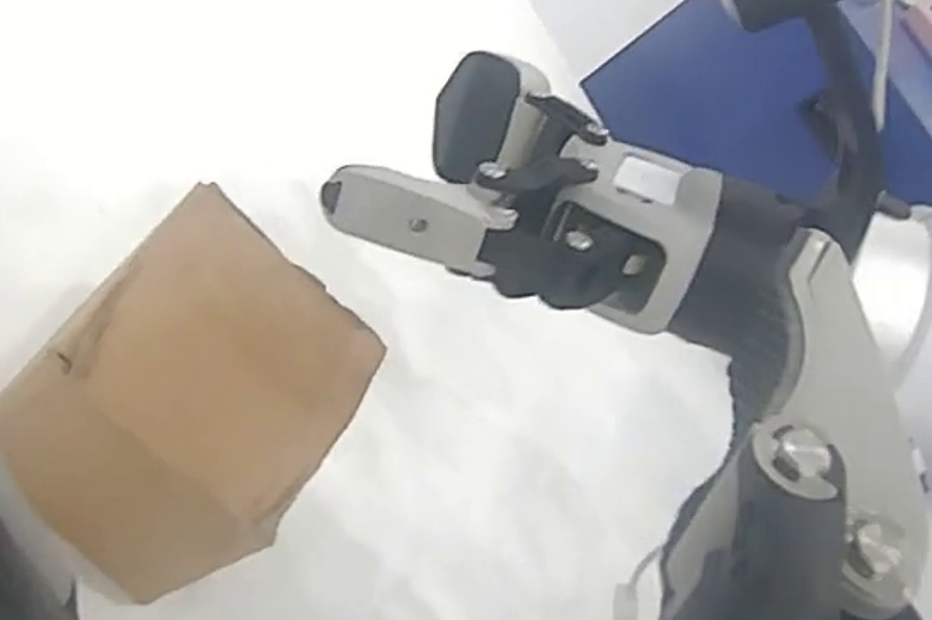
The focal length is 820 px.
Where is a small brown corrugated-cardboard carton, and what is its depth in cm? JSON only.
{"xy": [172, 419], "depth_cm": 20.9}
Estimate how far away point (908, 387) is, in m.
0.227
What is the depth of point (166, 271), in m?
0.226
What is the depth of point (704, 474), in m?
0.497
